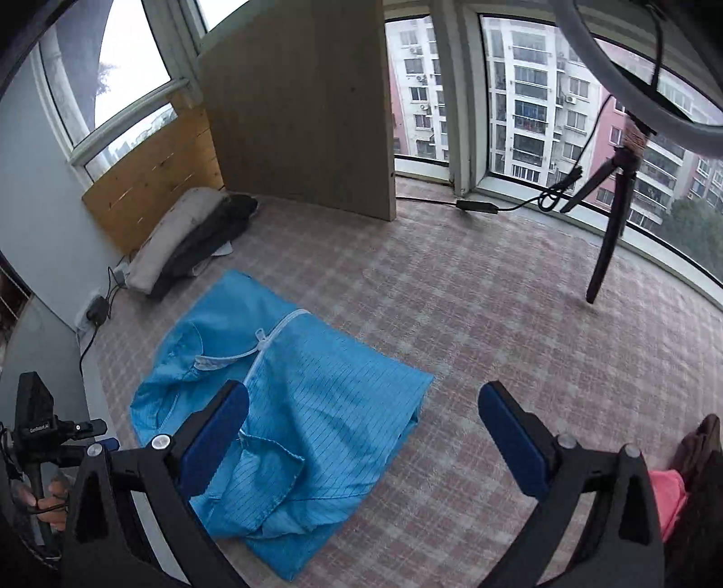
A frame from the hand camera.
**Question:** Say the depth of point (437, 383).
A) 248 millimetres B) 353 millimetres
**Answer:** A

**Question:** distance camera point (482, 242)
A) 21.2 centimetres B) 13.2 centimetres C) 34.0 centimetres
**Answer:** C

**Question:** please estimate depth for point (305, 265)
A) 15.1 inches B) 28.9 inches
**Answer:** A

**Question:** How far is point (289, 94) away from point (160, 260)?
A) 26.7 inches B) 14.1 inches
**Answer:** B

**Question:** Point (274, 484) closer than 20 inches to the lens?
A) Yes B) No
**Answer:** A

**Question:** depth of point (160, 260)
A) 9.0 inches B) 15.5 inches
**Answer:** B

